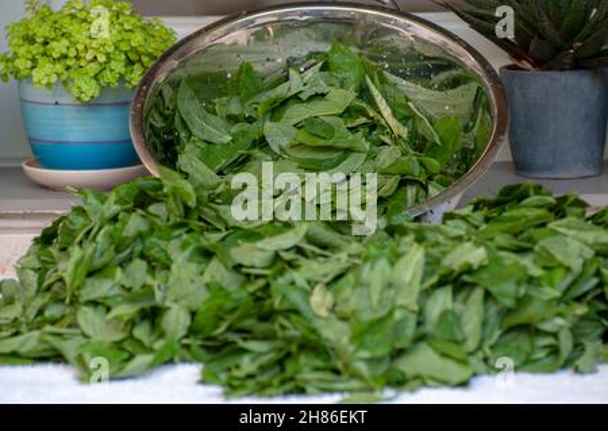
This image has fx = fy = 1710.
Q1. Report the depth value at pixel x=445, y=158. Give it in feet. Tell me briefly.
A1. Its depth is about 4.9 ft.

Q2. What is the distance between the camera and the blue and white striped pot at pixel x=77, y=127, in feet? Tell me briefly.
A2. About 5.6 ft.

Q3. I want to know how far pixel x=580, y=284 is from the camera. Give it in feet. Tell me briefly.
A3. I'd say 3.8 ft.

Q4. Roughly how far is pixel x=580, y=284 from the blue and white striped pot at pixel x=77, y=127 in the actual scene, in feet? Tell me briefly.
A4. It comes to 2.4 ft.

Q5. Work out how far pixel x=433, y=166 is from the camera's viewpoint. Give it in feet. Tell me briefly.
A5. About 4.8 ft from the camera.

